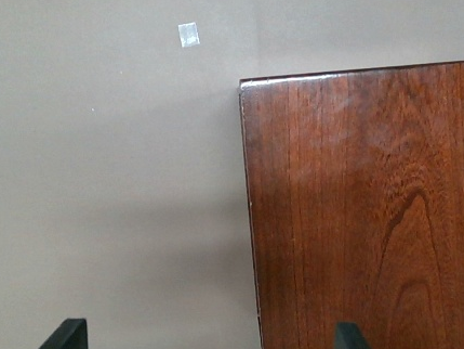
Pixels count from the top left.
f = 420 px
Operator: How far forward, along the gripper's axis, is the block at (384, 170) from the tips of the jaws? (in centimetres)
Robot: 22.6 cm
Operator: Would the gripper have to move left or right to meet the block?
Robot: Right
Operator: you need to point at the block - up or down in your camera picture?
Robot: Up
